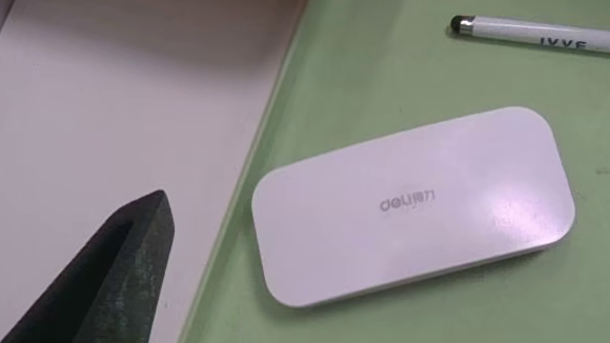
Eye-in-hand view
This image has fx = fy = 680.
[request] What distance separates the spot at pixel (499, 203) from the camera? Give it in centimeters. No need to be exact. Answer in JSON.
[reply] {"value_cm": 27}
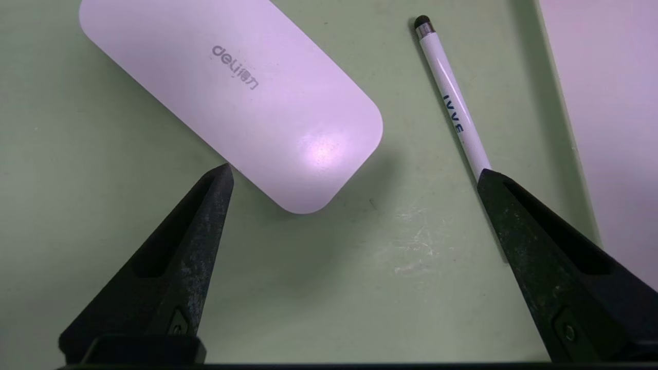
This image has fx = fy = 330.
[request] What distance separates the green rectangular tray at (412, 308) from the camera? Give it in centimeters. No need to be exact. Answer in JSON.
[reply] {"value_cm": 17}
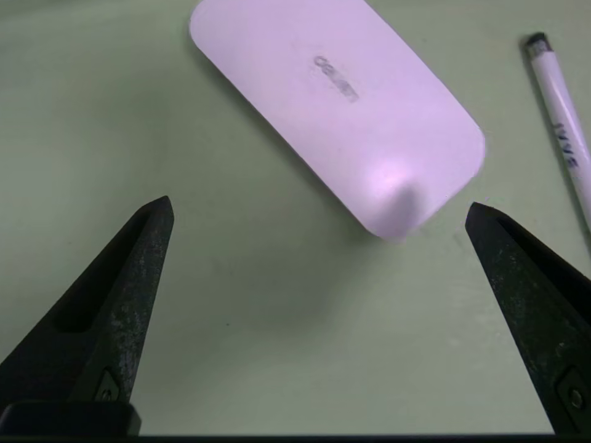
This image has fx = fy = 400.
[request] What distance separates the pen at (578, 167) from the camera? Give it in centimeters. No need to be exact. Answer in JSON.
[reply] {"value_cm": 17}
